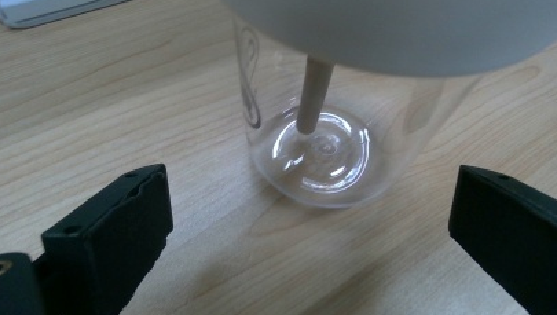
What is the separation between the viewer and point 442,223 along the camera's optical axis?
0.429ft

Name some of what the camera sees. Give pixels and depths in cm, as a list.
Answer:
- jar (318, 154): 14.6 cm

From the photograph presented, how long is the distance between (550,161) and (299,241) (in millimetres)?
137

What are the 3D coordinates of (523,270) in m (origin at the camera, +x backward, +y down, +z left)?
(-0.068, 0.026, -0.056)

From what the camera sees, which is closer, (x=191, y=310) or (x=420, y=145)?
(x=191, y=310)

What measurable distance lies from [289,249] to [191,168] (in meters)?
0.058

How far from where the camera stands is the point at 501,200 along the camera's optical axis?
7.2 centimetres

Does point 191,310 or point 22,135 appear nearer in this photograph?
point 191,310

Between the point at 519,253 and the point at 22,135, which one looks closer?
the point at 519,253

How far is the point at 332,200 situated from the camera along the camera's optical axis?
13.4 centimetres

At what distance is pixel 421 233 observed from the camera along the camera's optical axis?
128 mm

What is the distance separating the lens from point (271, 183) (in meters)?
0.137

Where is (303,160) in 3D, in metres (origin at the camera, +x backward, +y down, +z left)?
(-0.144, 0.001, -0.012)

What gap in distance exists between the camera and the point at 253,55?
180mm

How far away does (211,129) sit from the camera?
151 mm

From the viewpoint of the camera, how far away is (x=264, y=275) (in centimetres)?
11.6

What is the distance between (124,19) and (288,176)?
15.1 centimetres

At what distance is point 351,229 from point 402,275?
0.026m
